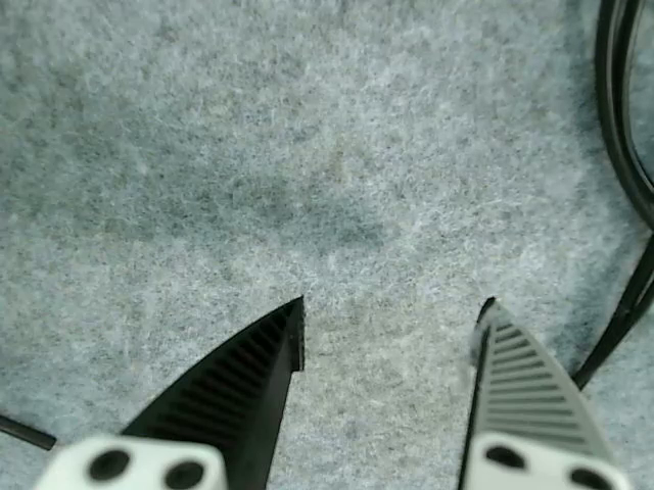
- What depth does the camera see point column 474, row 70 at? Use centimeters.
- Depth: 12 cm.
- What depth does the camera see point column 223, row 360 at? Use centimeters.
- Depth: 10 cm.
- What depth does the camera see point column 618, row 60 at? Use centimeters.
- Depth: 11 cm.
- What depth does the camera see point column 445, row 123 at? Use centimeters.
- Depth: 12 cm.
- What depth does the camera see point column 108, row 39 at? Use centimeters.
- Depth: 11 cm.
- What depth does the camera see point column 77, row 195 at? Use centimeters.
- Depth: 13 cm.
